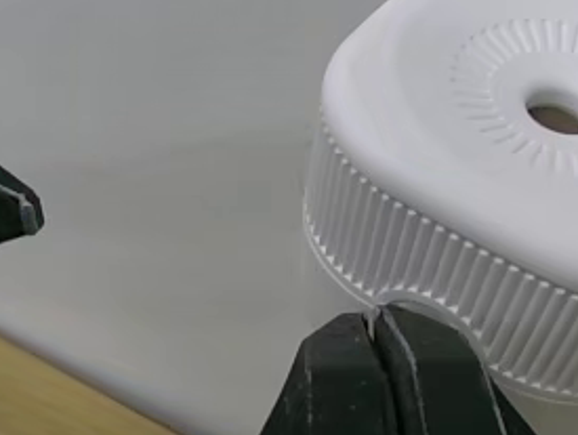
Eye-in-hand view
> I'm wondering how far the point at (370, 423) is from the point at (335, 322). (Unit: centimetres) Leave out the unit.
2.4
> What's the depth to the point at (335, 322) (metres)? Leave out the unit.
0.093
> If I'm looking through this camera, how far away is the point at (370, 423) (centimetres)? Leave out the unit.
7.0
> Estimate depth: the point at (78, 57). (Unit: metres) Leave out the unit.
0.302
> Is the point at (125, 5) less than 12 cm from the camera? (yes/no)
no
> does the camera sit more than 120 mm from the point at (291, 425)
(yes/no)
no
